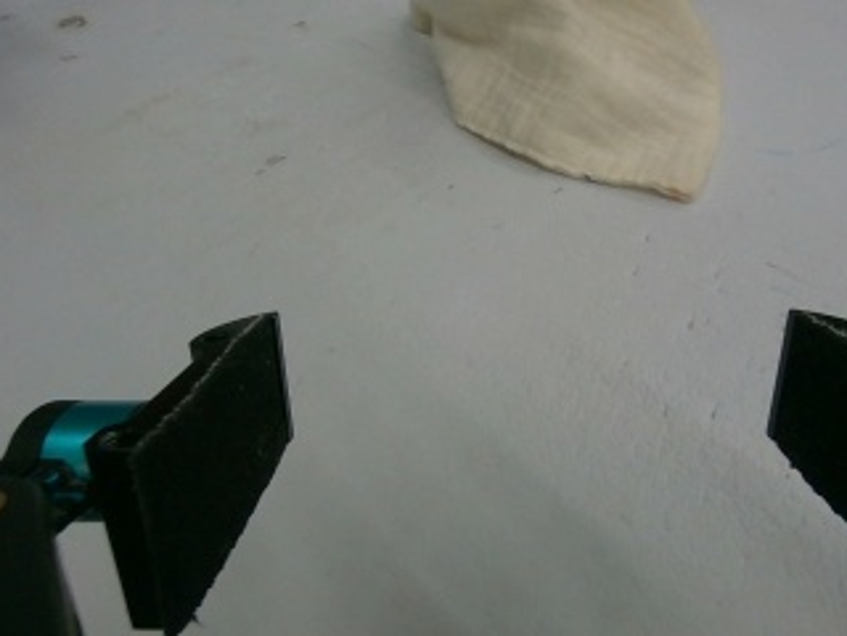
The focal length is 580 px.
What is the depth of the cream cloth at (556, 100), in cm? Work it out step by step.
Physical size ≈ 12.1 cm
Edges: (451, 100), (718, 100)
Apparent size = 718 - 451 = 267 px
Depth = focal length × physical size / apparent size = 580 × 12.1 / 267 = 26.3 cm
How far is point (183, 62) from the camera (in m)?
0.326
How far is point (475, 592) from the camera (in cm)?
13.5
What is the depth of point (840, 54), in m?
0.296
